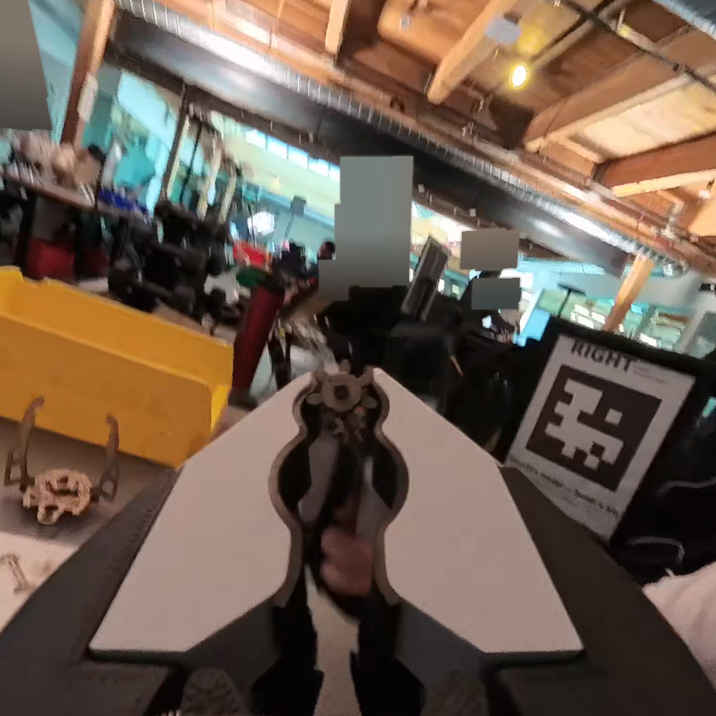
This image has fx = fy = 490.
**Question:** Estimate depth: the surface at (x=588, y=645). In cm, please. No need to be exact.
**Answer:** 6 centimetres

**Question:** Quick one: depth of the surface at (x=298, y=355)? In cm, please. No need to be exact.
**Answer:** 151 centimetres

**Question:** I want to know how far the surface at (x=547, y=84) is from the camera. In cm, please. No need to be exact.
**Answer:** 508 centimetres

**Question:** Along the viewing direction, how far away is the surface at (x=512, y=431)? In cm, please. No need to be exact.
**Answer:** 83 centimetres

